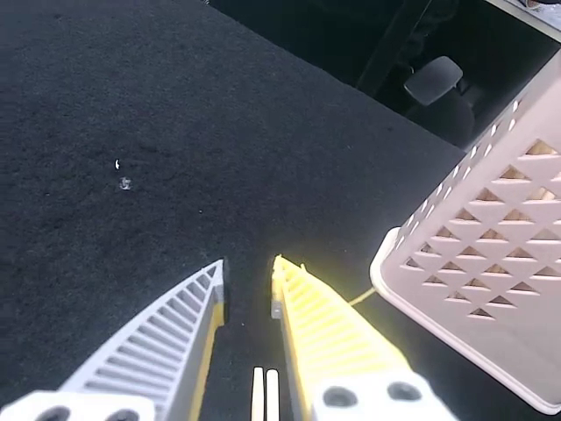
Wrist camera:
### Does the surface at [197, 301] lie beyond 0.3 m of the camera? Write 1 for yes and 0 for no.
0

### Which is the closer of the two, the surface at [396, 75] or the surface at [533, 303]? Tell me briefly.
Looks like the surface at [533, 303].

### Depth check: which is nearer the camera, the surface at [222, 285] or the surface at [153, 189]? Tell me briefly.
The surface at [222, 285] sits closer.

